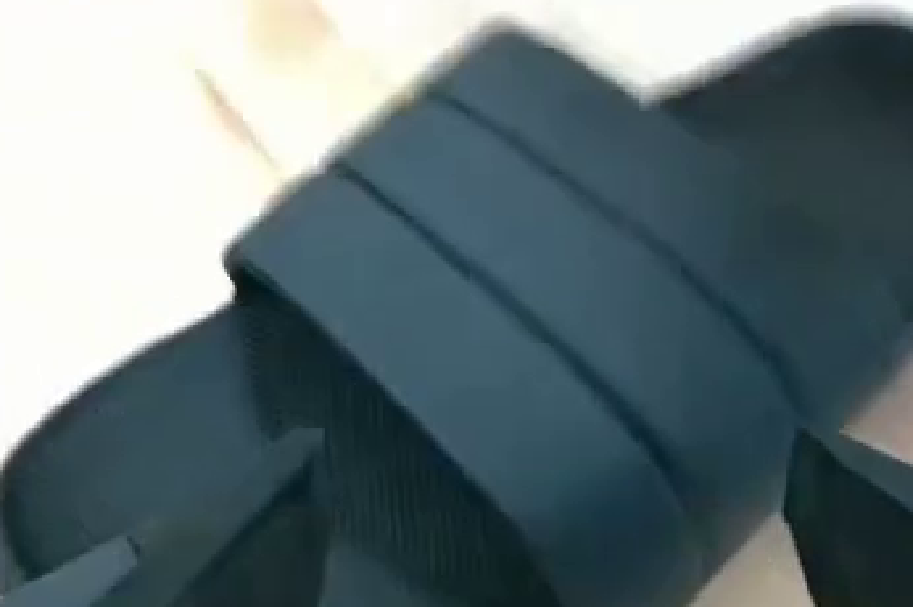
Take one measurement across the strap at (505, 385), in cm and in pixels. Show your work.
Physical size ≈ 2.3 cm
Edge pixels: (441, 445), (548, 346)
Apparent size = √((548 - 441)² + (445 - 346)²) = 146 px
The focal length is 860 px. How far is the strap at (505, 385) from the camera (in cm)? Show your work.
Distance from the camera = focal length · physical size / apparent size = 860 · 2.3 / 146 = 13.5 cm
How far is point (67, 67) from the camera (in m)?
0.255
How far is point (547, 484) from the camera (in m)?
0.127
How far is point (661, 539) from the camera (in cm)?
13.0
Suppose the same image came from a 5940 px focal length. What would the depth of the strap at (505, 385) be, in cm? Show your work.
Distance from the camera = focal length · physical size / apparent size = 5940 · 2.3 / 146 = 93.6 cm
